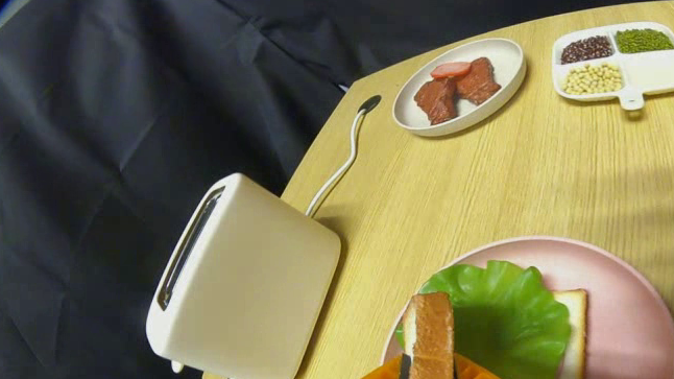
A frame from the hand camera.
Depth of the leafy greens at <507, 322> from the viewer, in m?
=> That's 0.177m.
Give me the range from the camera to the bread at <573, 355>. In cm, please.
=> It's 14.2cm away.
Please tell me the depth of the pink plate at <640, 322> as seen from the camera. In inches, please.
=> That's 4.8in.
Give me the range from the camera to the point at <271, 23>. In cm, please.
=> Approximately 93.9cm.
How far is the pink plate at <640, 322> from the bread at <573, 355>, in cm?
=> Somewhere around 4.8cm.
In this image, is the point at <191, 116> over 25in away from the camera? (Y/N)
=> Y.
